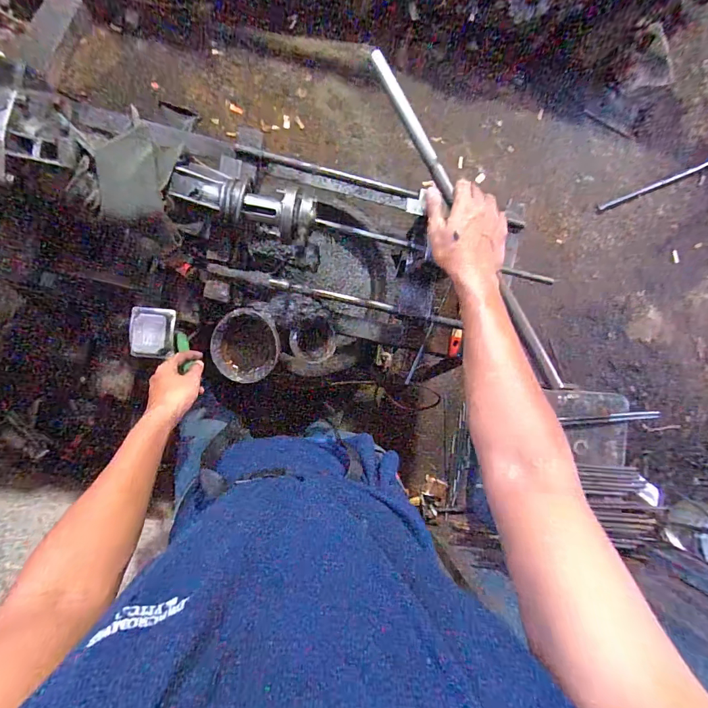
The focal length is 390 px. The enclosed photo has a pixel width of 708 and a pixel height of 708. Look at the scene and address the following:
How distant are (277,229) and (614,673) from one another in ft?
1.978

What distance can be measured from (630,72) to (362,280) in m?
1.187

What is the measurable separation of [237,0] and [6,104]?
3.615 ft

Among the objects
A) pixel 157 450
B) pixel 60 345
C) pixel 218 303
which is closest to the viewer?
pixel 157 450

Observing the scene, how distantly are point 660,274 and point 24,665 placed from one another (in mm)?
1978

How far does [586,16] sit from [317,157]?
3.216ft

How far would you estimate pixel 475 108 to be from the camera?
4.514 ft

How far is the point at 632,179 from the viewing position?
4.806ft

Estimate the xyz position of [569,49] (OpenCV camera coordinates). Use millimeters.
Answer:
(722, -1020, 1316)

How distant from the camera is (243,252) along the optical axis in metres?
0.624

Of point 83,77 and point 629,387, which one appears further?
point 629,387

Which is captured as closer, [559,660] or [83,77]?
[559,660]

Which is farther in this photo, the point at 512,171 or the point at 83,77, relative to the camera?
the point at 512,171

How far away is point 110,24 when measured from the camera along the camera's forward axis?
1.204 metres

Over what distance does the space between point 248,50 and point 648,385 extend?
6.040ft

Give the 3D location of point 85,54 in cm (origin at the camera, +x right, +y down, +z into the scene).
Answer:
(-80.9, -90.0, 118.2)

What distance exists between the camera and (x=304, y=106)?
4.431 feet

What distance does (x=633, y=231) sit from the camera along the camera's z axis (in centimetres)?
149.5

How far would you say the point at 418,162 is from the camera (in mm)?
1405

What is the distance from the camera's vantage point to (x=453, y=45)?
4.201 ft

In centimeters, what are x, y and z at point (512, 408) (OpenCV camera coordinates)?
(15.4, 5.4, 38.3)

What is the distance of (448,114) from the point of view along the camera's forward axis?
1.373 metres

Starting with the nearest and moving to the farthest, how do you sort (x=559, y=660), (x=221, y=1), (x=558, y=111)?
(x=559, y=660)
(x=221, y=1)
(x=558, y=111)
